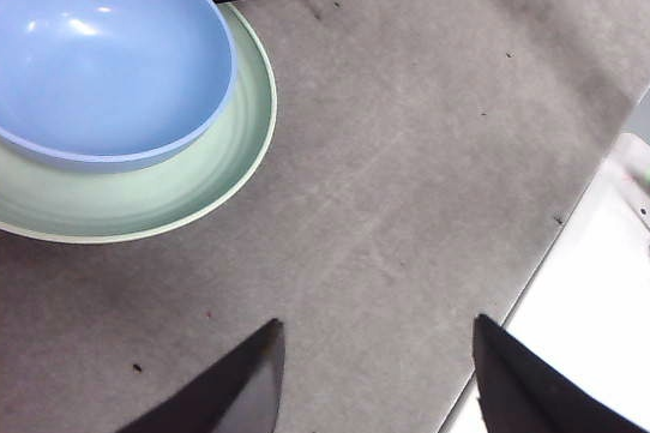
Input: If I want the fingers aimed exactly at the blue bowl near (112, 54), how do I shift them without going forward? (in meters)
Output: 0.157 to the left, then 0.040 up
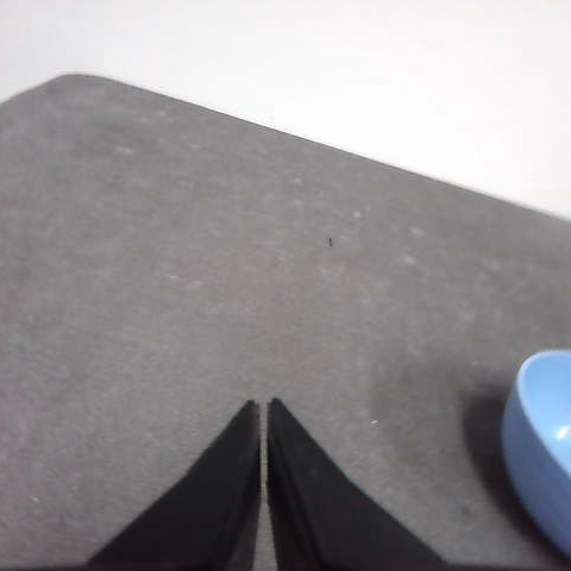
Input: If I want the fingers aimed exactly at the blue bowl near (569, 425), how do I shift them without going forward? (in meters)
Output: 0.177 to the right, then 0.117 down
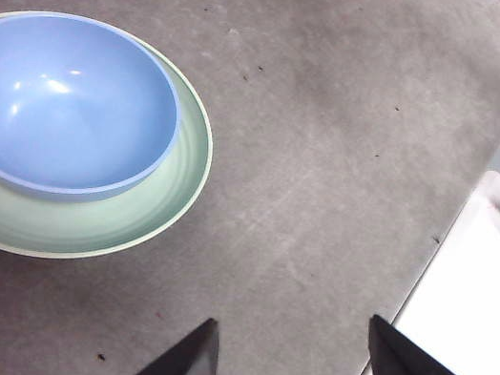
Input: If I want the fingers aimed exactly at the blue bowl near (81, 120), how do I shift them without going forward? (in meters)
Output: 0.154 to the left, then 0.032 up
